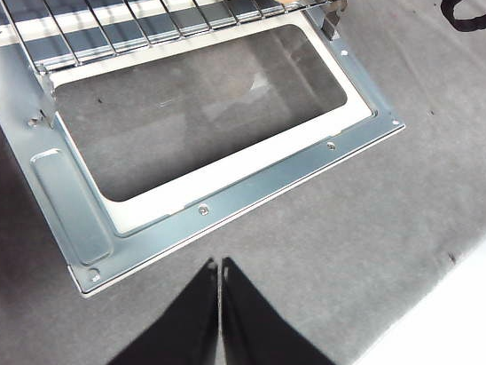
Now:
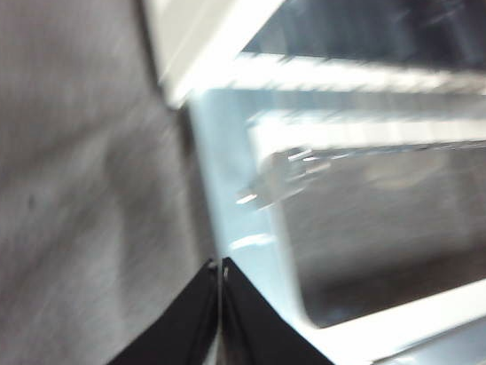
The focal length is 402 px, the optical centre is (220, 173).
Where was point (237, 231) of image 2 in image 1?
[33, 149]
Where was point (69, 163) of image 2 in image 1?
out of view
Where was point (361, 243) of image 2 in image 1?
[187, 142]
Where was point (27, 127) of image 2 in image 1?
out of view
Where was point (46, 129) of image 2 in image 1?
out of view
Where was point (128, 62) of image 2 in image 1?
out of view
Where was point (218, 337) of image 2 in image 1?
on the gripper
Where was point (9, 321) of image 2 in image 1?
out of view
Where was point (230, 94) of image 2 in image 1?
[8, 51]
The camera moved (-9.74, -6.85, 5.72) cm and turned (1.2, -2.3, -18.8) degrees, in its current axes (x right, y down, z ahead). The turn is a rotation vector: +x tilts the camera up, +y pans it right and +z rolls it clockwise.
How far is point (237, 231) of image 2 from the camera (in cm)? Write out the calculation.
Same point in image 1: (33, 149)
Lens distortion: small
Corrected for the turn = (33, 149) rotated by (-1.2, 2.3, 18.8) degrees = (68, 102)
Disparity in x = 68 - 237 = -169 px
Pixels from centre = 68 - 220 = -152 px
Depth = (focal length * move right - pixels from centre * move ahead) / disparity = (402 * (-9.74) - (-152) * 5.72) / (-169) = (-3915.48 - (-869.44)) / (-169) = -3046.04 / (-169) = 18.0 cm
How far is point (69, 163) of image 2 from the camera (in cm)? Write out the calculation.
Same point in image 1: out of view, so can't triangulate
Depth by eye ≈ 20.3 cm
